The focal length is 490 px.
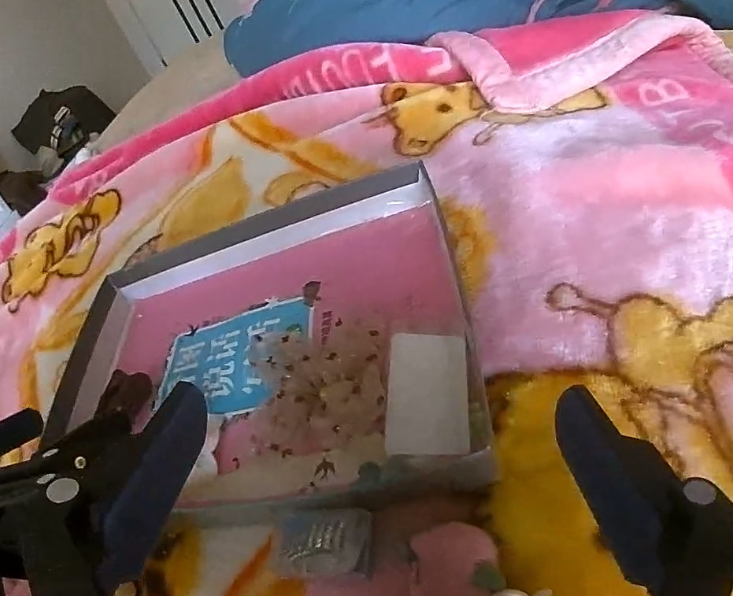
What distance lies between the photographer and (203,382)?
1.035ft

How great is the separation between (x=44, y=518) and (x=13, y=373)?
0.486m

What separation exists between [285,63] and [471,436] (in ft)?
1.632

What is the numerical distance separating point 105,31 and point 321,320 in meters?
3.277

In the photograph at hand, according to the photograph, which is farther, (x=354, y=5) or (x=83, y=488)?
(x=354, y=5)

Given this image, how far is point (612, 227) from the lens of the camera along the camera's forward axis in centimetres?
26.6

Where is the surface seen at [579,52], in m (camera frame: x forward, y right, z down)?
(0.380, 0.201, -0.228)

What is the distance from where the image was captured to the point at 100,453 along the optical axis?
170 mm

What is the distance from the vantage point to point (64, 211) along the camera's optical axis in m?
0.631

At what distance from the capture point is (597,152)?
11.66 inches

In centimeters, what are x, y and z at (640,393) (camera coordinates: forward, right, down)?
(20.0, 12.9, 4.7)

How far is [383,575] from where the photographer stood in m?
0.193

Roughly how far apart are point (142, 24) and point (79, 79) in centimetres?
79.2

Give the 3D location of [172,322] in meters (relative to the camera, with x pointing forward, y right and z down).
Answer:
(0.378, -0.160, 0.022)

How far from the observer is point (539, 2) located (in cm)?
47.8

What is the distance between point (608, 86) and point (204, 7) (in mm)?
3211

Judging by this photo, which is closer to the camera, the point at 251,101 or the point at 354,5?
the point at 354,5

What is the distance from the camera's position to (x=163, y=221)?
51.0 cm

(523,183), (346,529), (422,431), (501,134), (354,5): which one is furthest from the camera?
(354,5)

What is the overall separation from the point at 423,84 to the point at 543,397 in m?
0.362

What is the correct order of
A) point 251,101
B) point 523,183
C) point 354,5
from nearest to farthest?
point 523,183
point 354,5
point 251,101

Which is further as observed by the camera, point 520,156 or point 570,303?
point 520,156

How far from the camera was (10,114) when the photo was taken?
1.727 meters
